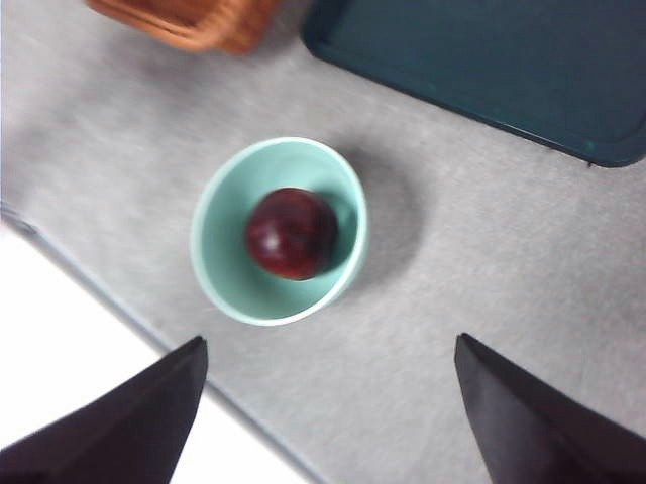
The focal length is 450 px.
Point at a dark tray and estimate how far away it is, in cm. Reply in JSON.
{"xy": [550, 71], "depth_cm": 29.2}
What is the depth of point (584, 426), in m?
0.077
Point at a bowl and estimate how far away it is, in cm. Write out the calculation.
Position in the image: (254, 296)
Edges: (279, 138), (279, 324)
Size in pixels = 324 - 138 = 186 px
Actual size: about 11.7 cm
Depth = focal length * actual size / size in pixels = 450 * 11.7 / 186 = 28.3 cm
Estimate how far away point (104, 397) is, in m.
0.089
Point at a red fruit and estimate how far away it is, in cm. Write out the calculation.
Position in the image: (290, 234)
Edges: (279, 275), (302, 189)
Size in pixels = sqrt((302 - 279)^2 + (275 - 189)^2) = 89 px
Actual size: about 5.7 cm
Depth = focal length * actual size / size in pixels = 450 * 5.7 / 89 = 28.8 cm
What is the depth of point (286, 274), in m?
0.289
